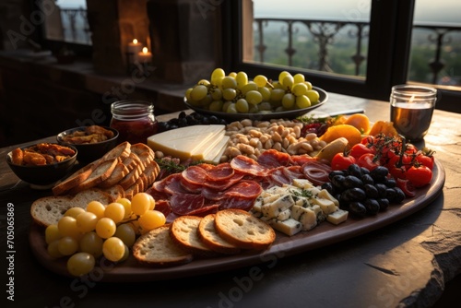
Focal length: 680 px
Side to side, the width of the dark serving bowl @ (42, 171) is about 3 in.
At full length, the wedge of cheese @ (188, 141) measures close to 5 in.
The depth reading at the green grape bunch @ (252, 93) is 49 in.
